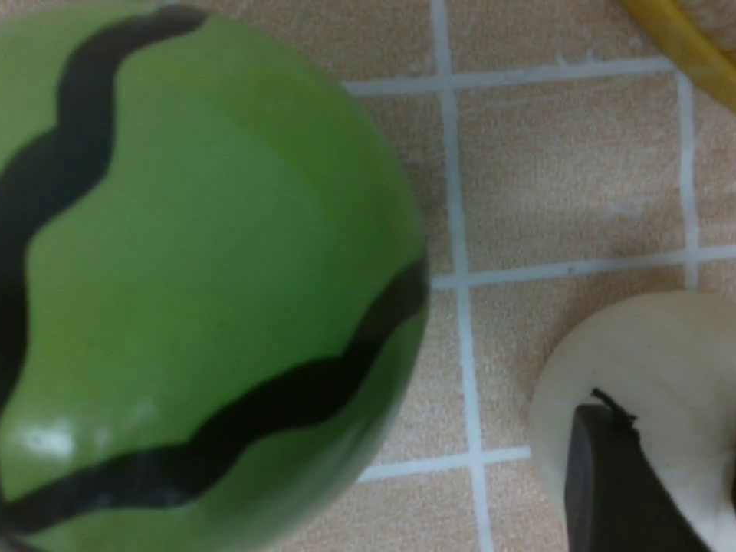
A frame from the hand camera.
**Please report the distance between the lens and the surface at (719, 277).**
Approximately 148 millimetres.

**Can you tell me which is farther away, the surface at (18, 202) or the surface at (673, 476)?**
The surface at (673, 476).

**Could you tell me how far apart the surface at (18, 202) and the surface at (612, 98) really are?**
Approximately 116 millimetres.

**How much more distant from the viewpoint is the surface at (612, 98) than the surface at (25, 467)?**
Approximately 78 millimetres.

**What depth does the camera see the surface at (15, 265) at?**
Approximately 63 millimetres.

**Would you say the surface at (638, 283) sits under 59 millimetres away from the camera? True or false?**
False.

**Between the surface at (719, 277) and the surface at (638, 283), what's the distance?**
Approximately 19 millimetres.

